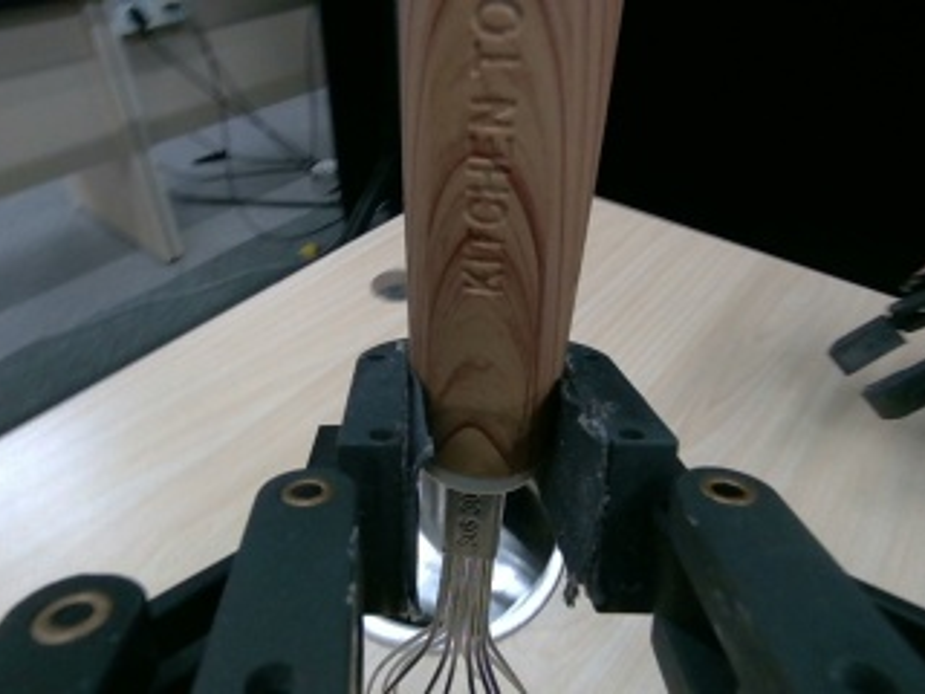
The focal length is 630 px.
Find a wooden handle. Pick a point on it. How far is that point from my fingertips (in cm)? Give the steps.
Where the fingertips would meet: pixel (481, 389), depth: about 11.4 cm
Wooden handle: pixel (507, 59), depth: about 7.1 cm
Ahead = object depth - fingertip depth = 7.1 - 11.4 = -4.3 cm
Right of the fingertips: about -0.1 cm
Down from the fingertips: about -4.0 cm
Distance = sqrt(ahead^2 + right^2 + down^2) = sqrt((-4.3)^2 + (-0.1)^2 + (-4.0)^2) = 5.9 cm
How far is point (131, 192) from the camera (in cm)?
171.7
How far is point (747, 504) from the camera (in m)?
0.069
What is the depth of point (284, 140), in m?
2.353
